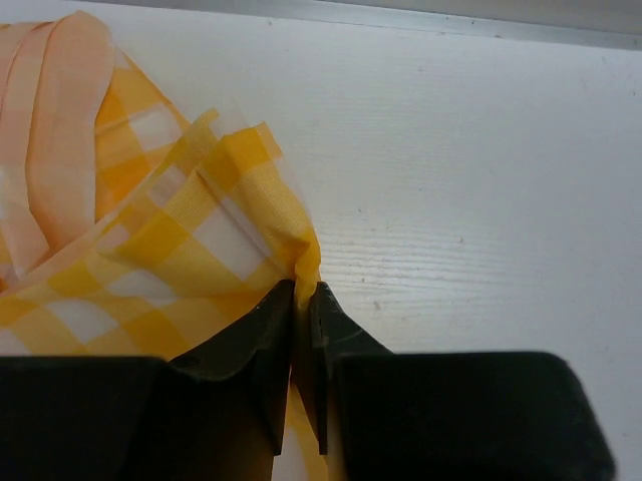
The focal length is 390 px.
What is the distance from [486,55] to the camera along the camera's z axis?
0.981 ft

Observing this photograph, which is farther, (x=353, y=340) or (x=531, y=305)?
(x=531, y=305)

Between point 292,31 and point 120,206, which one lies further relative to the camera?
point 292,31

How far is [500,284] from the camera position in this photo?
0.888 feet

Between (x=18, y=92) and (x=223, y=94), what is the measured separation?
117 millimetres

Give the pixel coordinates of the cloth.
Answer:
[202, 221]

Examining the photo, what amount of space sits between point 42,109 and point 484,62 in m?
0.302

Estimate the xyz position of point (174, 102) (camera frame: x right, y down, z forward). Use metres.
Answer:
(-0.101, -0.097, 0.263)

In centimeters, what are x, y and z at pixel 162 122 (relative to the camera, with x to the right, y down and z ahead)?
(-10.0, -7.6, 24.1)

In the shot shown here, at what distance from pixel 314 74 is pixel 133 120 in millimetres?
126

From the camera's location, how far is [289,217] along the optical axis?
0.156 meters

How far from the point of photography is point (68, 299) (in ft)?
0.695

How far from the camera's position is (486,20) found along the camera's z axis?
0.997 feet

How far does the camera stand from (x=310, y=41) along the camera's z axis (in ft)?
0.930

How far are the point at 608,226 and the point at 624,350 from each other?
0.090 m

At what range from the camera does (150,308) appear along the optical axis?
21.2cm

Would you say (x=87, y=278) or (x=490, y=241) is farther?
(x=490, y=241)

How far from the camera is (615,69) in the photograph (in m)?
0.312
